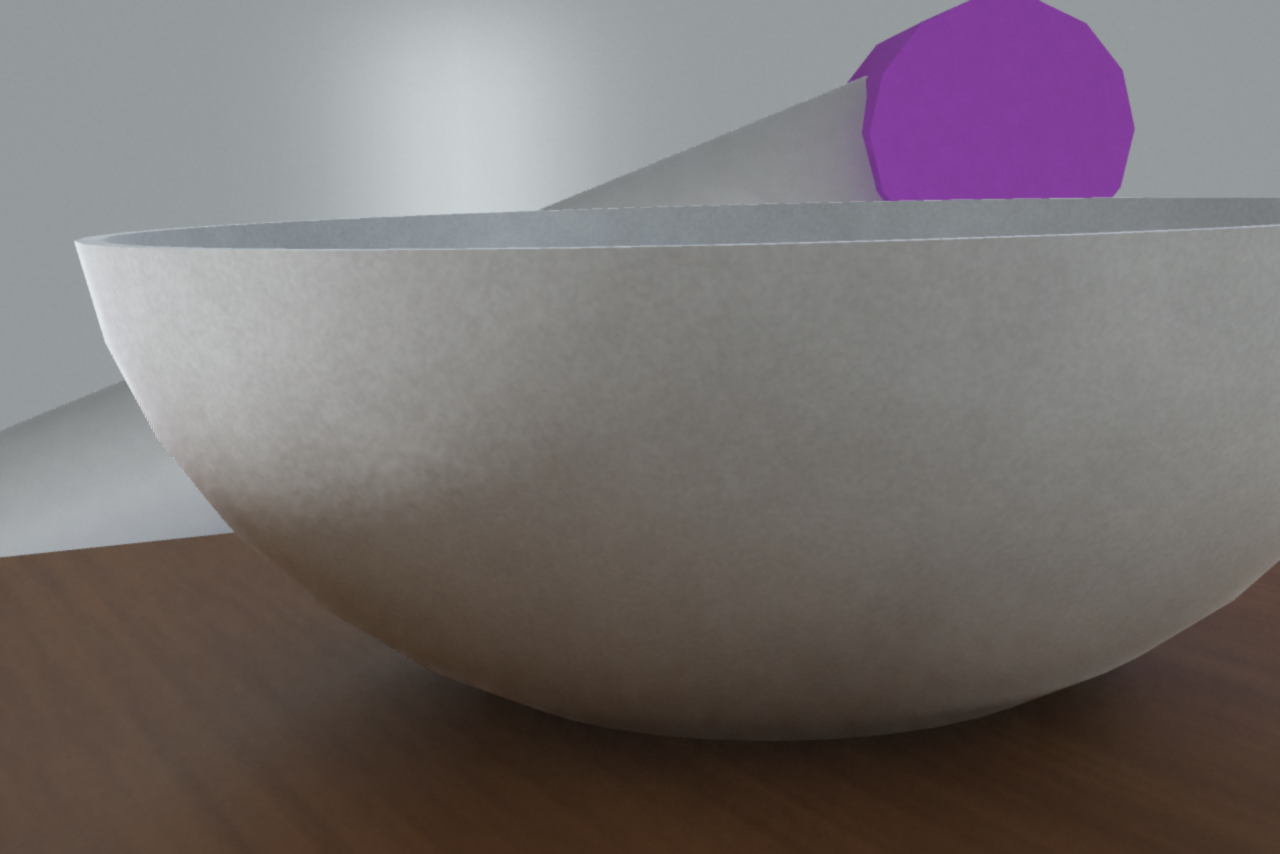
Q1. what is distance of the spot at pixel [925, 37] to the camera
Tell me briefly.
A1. Close to 733 millimetres.

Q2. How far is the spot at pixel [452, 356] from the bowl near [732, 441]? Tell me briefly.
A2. It's about 28 millimetres.

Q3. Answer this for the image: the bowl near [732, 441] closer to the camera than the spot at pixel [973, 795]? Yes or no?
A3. yes

